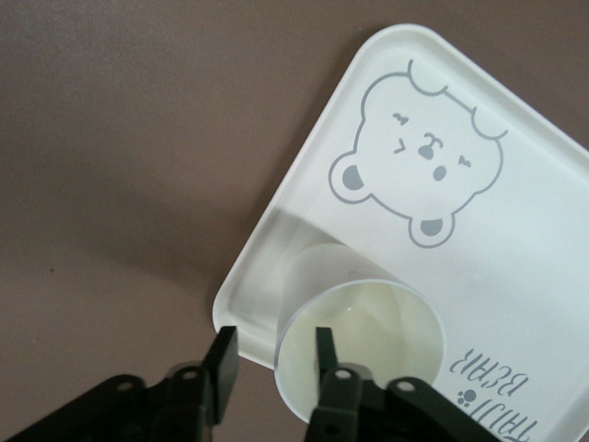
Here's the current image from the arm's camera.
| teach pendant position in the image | no teach pendant in this image |
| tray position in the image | <515, 240> |
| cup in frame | yep |
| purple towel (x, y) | purple towel not visible |
